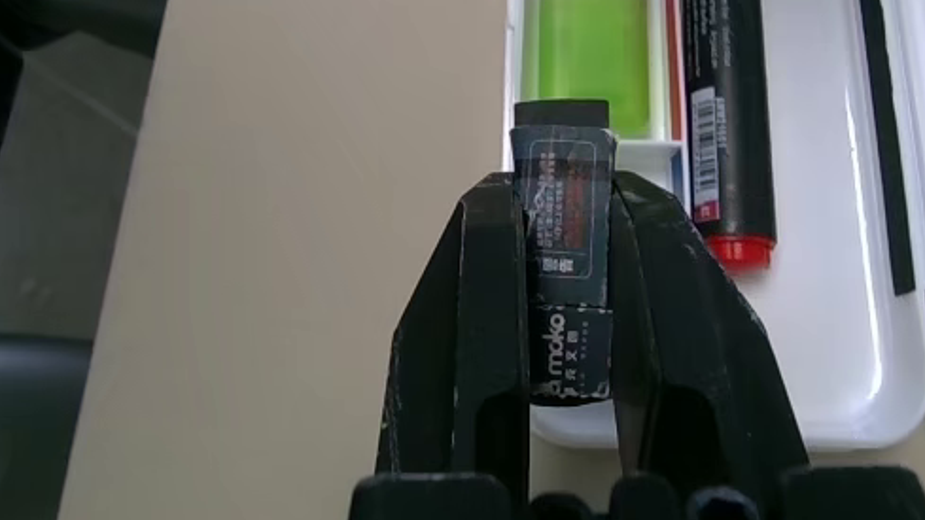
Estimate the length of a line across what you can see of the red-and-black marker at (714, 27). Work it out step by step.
Real size ~ 1.7 cm
Edge pixels: (684, 29), (762, 25)
Apparent size = sqrt((762 - 684)**2 + (29 - 25)**2) = 78 px
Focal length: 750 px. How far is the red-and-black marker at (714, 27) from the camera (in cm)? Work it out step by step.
Depth = focal length * real size / apparent size = 750 * 1.7 / 78 = 16.3 cm
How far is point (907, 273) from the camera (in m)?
0.156
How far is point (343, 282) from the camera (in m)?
0.167
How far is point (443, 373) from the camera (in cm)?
8.1
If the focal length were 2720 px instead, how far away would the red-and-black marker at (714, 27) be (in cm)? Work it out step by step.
Depth = focal length * real size / apparent size = 2720 * 1.7 / 78 = 59.3 cm
